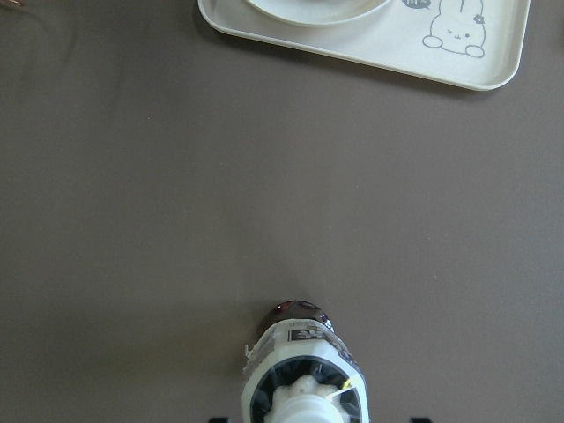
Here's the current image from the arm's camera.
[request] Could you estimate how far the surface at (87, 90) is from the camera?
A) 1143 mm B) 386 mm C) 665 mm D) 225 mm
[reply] B
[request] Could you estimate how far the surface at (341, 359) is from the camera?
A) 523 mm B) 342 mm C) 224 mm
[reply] C
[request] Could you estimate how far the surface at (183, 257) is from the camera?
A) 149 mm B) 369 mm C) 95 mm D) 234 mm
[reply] B
